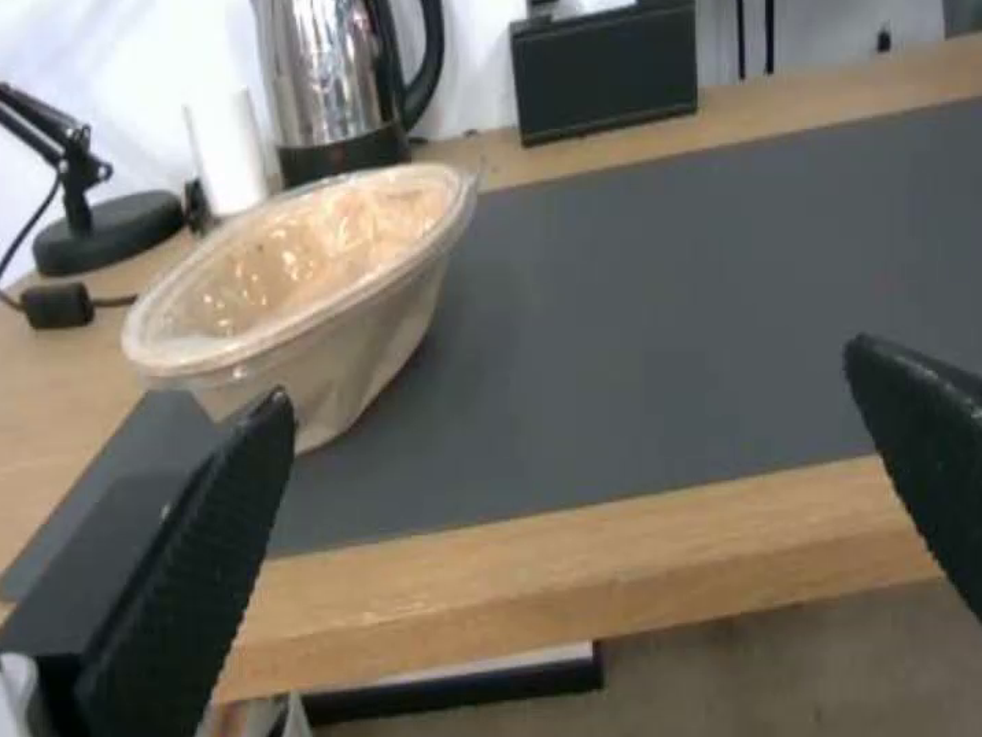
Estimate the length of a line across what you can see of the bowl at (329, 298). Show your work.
Actual size ≈ 12.8 cm
Edges: (239, 218), (403, 363)
Apparent size = √((403 − 239)² + (363 − 218)²) = 219 px
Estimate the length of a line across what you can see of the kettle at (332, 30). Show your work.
Actual size ≈ 20.2 cm
Edges: (258, 43), (442, 12)
Apparent size = √((442 − 258)² + (43 − 12)²) = 187 px
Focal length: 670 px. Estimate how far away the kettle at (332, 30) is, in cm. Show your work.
Distance = focal length × actual size ÷ apparent size = 670 × 20.2 ÷ 187 = 72.4 cm
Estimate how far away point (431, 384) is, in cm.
35.2
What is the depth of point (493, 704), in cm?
111.8
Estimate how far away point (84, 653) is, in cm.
6.6
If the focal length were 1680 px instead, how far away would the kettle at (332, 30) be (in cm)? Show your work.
Distance = focal length × actual size ÷ apparent size = 1680 × 20.2 ÷ 187 = 181.5 cm
